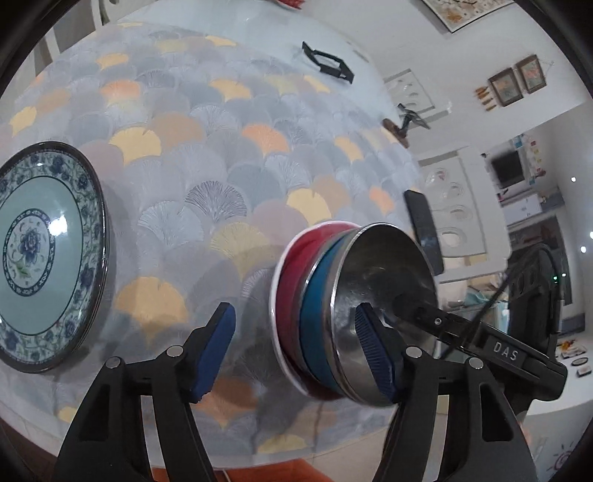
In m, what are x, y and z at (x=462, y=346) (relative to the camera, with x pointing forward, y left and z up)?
(0.096, -0.098, -0.057)

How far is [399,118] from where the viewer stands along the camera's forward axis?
1.786 feet

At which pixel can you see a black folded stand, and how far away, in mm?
[328,66], 374 mm

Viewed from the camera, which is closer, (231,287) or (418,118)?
(231,287)

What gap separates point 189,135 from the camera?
0.187m

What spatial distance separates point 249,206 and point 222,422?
19.1 cm

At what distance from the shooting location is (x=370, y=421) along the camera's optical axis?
21.4 cm

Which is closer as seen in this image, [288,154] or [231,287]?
[231,287]

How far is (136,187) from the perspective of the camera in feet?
0.495

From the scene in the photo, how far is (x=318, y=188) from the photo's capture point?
0.256 m

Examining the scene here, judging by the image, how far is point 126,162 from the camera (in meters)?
0.148

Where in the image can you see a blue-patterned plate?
(40, 252)

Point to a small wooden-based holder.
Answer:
(400,128)

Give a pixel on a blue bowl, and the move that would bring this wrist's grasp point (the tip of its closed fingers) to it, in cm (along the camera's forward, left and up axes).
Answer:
(315, 303), offset (-2.1, -1.1, 0.7)

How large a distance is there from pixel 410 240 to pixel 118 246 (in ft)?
0.719

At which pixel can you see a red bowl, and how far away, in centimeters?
(292,274), 12.9 centimeters

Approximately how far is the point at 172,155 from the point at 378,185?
11.35 inches

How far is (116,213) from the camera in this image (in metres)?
0.138

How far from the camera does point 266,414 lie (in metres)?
0.158

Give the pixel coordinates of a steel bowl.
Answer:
(385,281)

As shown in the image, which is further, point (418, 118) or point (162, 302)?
point (418, 118)

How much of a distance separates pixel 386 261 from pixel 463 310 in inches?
80.26

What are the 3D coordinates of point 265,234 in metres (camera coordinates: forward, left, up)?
(0.204, 0.026, 0.012)
